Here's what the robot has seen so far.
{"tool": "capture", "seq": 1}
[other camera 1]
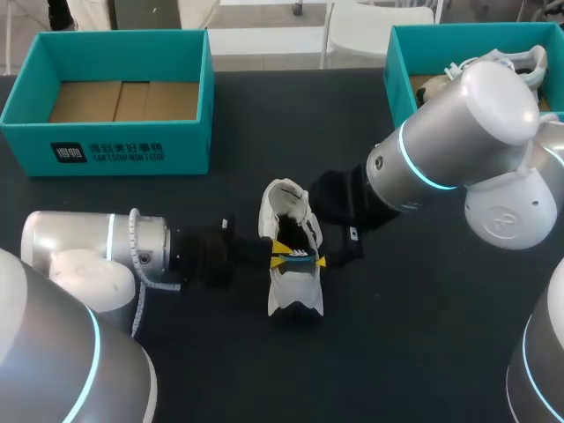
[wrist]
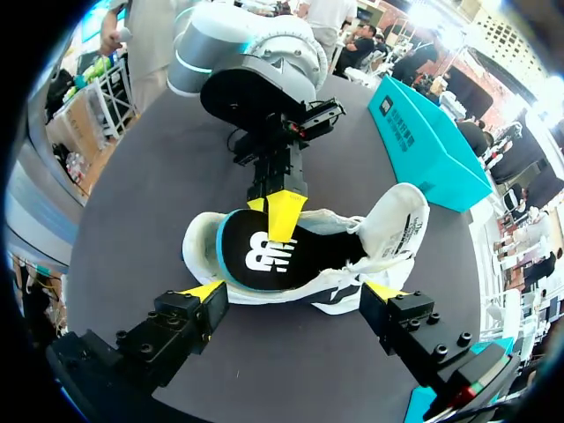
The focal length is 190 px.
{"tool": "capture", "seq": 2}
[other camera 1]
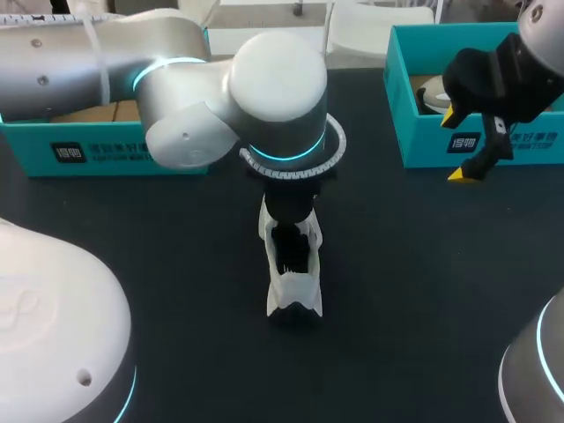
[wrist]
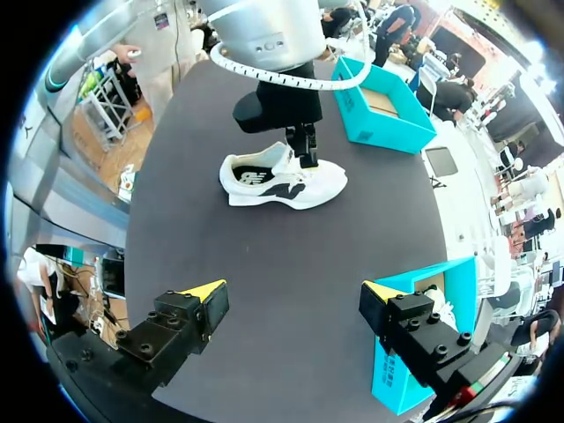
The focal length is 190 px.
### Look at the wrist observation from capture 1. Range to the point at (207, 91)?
0.115 meters

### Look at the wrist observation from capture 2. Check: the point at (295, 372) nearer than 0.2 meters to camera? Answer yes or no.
no

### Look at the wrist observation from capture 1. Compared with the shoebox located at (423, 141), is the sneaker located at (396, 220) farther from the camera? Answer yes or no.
no

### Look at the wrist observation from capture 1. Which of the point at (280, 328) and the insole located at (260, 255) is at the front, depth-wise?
the insole located at (260, 255)

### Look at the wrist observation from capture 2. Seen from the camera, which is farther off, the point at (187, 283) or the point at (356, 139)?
the point at (356, 139)

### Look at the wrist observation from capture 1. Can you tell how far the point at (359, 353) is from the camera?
0.198 meters

